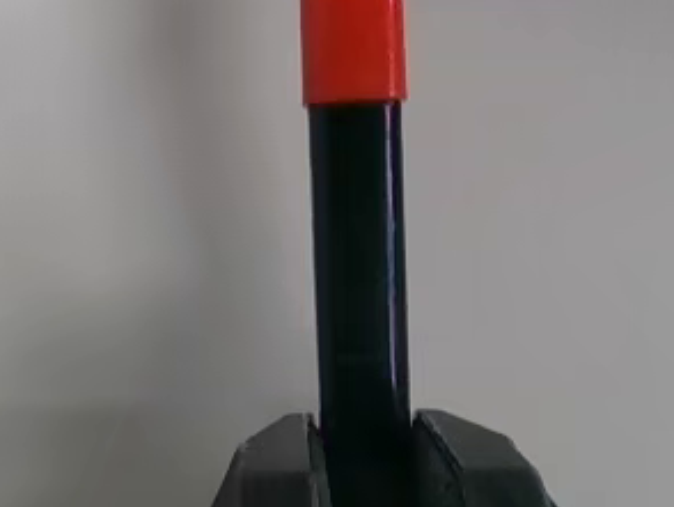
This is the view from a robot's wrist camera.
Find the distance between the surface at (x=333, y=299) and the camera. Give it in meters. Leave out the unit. 0.092
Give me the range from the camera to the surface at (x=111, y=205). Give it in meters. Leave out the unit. 0.112
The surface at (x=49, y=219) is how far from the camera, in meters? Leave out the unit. 0.110
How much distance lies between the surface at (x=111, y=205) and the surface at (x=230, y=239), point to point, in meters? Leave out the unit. 0.015
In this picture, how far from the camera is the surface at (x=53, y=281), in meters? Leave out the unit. 0.109
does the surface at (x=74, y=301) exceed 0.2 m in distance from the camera Nope
